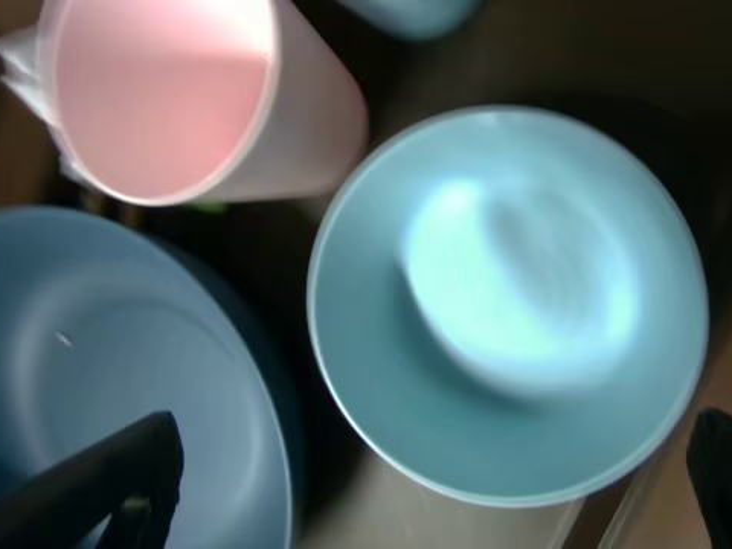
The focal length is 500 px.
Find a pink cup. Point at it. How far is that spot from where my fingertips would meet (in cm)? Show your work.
Where the fingertips would meet: at (436, 454), depth ~ 9.5 cm
Pink cup: at (159, 99), depth ~ 14.9 cm
Ahead = object depth - fingertip depth = 14.9 - 9.5 = 5.4 cm
Right of the fingertips ~ -8.4 cm
Down from the fingertips ~ -8.7 cm
Straight-line distance = sqrt(ahead**2 + right**2 + down**2) = sqrt(5.4**2 + (-8.4)**2 + (-8.7)**2) = 13.2 cm
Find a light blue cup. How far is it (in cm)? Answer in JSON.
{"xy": [505, 449], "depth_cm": 17.1}
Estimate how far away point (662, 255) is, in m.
0.151
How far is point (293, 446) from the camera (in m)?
0.182
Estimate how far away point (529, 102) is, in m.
0.188
